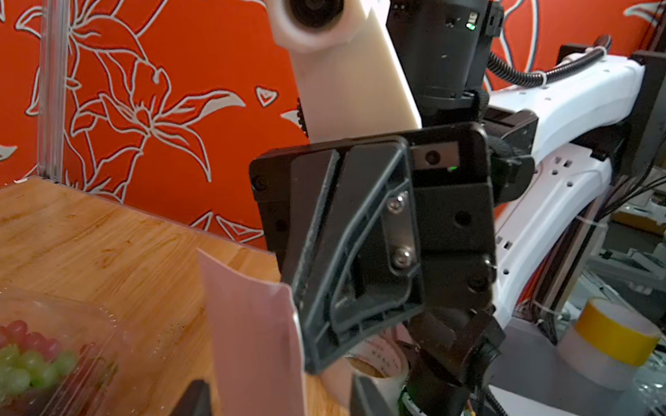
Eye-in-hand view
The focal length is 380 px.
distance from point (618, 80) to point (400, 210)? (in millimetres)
Close to 338mm.

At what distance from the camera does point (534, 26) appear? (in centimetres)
I'd estimate 64.8cm.

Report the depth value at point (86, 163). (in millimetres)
762mm or so.

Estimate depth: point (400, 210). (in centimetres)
Looks like 14.9cm.

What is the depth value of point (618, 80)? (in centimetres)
Around 37.6cm.

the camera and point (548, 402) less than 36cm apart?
No.

